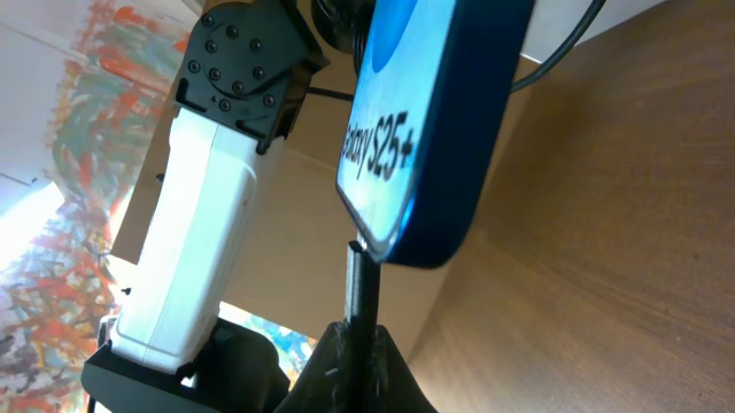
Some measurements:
Straight-line distance, the surface at (x=97, y=111) to the surface at (x=138, y=109) (centimeters)?

~22.0 centimetres

Report the point-to-point distance between the surface at (x=384, y=290) and the surface at (x=440, y=326). In centimeters, please.

~16.0 centimetres

What's farther from the viewpoint: the surface at (x=138, y=109) or the surface at (x=384, y=290)?

the surface at (x=138, y=109)

Of the surface at (x=97, y=111) and the surface at (x=672, y=33), which sits deeper in the scene?

the surface at (x=97, y=111)

Work out how far the surface at (x=440, y=326) is from the camera's viewpoint. In centimeters, please.

~80.8 centimetres

